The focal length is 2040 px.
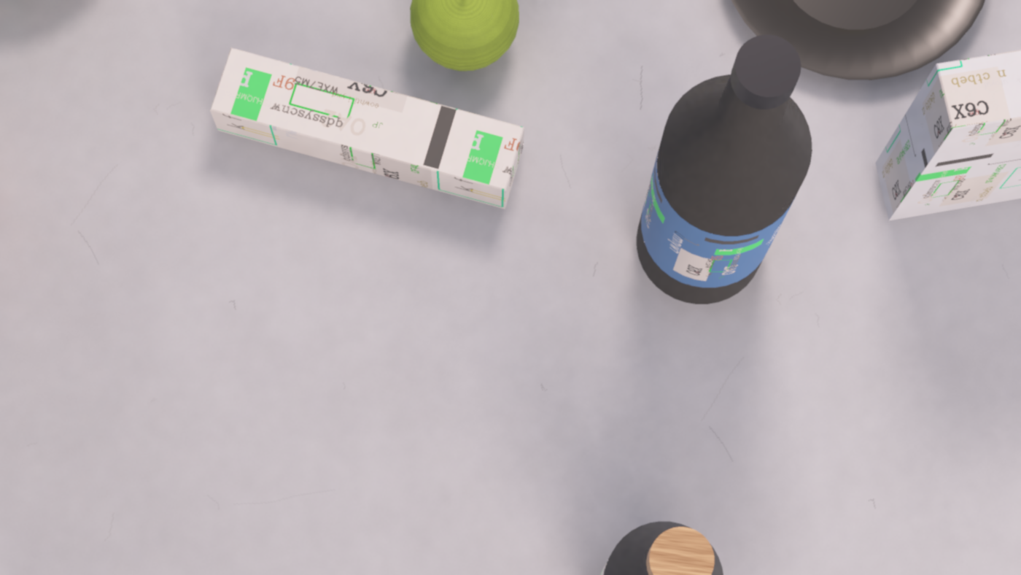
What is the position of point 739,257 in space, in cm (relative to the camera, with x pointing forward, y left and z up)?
(110.5, -12.4, 1.6)

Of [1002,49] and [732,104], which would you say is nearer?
[732,104]

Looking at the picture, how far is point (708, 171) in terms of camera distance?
39.54 inches

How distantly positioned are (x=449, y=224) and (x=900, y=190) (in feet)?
0.869

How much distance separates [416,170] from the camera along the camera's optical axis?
3.902 feet

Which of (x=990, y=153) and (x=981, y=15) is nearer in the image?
(x=990, y=153)

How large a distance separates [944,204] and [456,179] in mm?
289

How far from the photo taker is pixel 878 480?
1.179 meters

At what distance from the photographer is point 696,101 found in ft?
3.318

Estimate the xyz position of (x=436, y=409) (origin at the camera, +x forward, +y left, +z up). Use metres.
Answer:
(1.186, 0.043, -0.071)

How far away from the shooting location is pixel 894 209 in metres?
1.199

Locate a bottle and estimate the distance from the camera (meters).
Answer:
(726, 176), 1.001 meters

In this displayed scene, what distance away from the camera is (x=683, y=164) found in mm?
1016

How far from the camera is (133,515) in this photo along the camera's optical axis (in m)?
1.169

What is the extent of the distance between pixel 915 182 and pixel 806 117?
11.2 centimetres

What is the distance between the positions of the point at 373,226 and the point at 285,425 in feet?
0.426

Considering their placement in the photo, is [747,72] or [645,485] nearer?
[747,72]

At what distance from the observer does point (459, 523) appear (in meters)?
1.170
